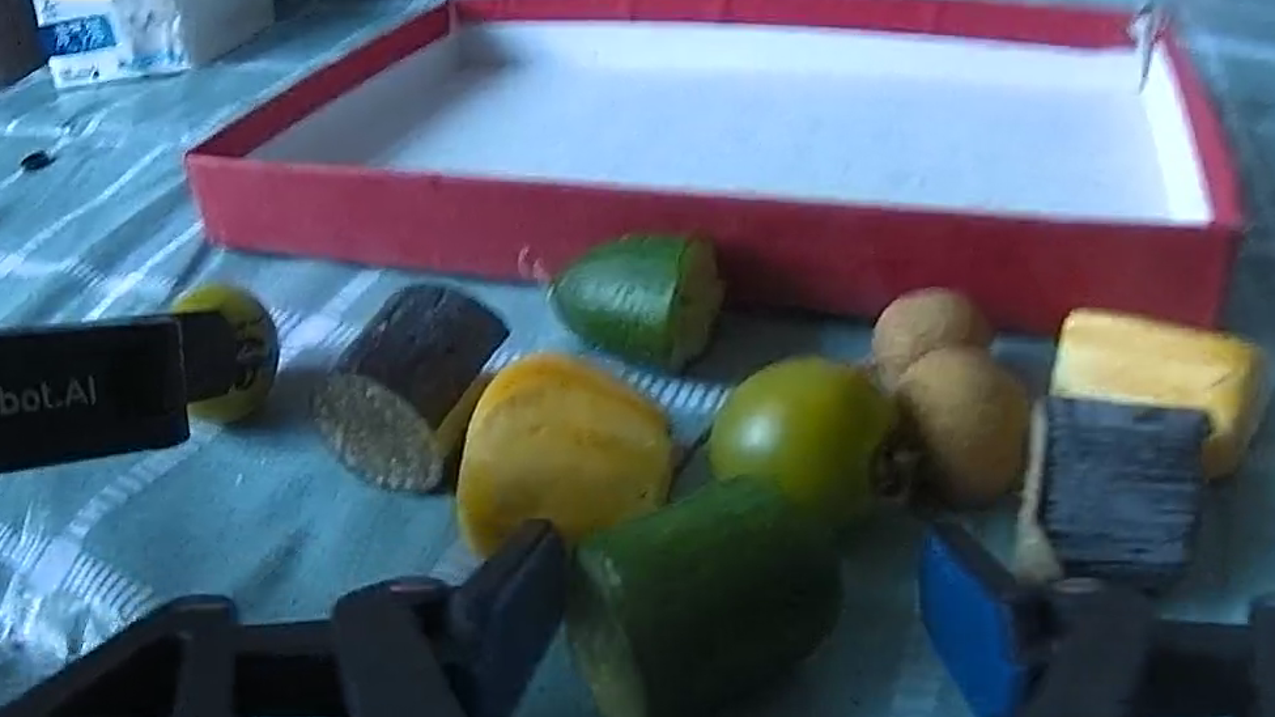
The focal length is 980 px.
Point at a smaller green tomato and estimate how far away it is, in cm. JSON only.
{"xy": [810, 423], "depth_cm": 17.3}
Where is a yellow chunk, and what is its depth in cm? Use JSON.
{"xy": [1114, 359], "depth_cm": 19.9}
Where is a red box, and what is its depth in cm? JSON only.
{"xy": [859, 152], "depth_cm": 33.2}
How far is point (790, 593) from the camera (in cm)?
14.8
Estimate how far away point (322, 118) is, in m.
0.351
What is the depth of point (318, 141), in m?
0.345
